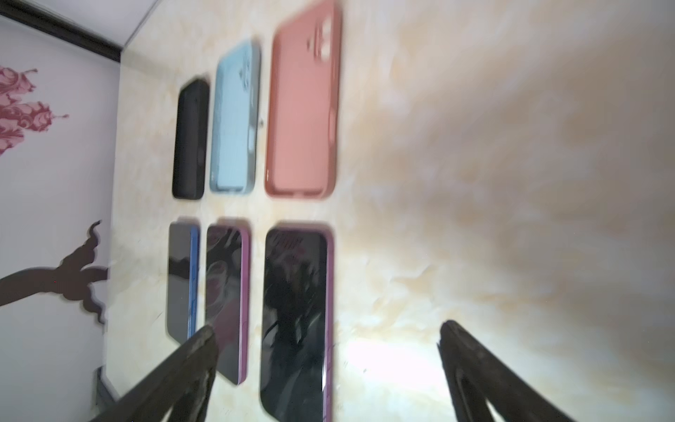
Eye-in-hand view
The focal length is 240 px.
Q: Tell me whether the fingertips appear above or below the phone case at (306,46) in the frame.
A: below
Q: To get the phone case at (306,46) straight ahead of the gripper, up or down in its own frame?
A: up
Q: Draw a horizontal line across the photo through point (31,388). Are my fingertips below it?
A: no
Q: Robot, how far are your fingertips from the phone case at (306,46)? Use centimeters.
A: about 21.2 centimeters
